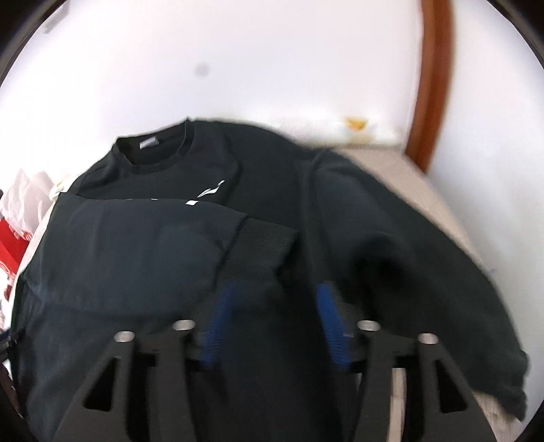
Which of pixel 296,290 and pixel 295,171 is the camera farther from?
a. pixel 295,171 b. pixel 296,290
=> a. pixel 295,171
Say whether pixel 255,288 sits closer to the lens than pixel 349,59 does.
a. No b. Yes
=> b. Yes
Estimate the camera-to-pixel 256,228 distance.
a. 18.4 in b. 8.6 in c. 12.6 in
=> b. 8.6 in
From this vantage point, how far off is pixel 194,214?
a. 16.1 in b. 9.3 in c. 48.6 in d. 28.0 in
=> b. 9.3 in
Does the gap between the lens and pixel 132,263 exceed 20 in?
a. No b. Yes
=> a. No
